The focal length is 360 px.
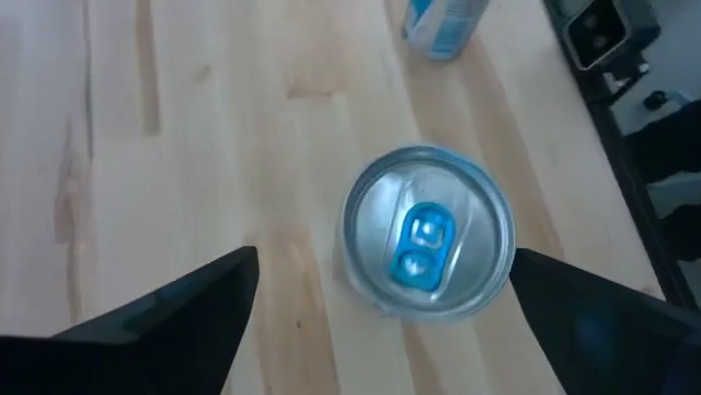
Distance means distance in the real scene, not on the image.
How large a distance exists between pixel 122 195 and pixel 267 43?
149mm

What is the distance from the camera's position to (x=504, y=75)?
0.28 m

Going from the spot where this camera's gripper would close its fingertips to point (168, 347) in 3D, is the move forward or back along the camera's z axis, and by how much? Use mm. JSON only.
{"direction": "back", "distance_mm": 46}

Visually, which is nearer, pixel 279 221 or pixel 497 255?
pixel 497 255

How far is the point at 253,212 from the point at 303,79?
106 mm

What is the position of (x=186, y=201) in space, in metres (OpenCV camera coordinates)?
(-0.109, 0.000, 0.231)

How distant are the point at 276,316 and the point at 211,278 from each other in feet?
0.48

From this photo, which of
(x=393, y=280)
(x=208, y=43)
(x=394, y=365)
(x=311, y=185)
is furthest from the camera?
(x=208, y=43)

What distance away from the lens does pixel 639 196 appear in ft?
0.86

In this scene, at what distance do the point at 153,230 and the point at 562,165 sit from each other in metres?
0.29

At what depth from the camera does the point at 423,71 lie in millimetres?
275

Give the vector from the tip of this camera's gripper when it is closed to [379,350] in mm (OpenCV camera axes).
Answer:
(6, 73, 109)

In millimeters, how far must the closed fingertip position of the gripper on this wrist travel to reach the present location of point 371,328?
128

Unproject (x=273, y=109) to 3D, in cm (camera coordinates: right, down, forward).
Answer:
(-5.8, -6.6, 25.5)

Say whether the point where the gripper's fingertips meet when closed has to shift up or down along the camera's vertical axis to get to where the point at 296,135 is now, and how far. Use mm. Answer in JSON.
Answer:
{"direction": "up", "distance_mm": 65}

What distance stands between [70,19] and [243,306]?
0.29 metres

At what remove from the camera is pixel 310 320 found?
8.65 inches

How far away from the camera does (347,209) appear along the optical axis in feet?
0.35

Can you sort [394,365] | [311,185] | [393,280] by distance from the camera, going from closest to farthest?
[393,280], [394,365], [311,185]

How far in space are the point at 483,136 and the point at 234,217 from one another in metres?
0.19

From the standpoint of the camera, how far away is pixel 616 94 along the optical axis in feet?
0.92

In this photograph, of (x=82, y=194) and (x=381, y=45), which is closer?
(x=82, y=194)

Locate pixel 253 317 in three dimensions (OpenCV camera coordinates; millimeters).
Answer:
(-61, 71, 217)

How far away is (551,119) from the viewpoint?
0.27 m

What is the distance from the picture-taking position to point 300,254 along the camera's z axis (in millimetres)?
230

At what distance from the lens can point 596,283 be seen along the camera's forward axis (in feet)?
0.26
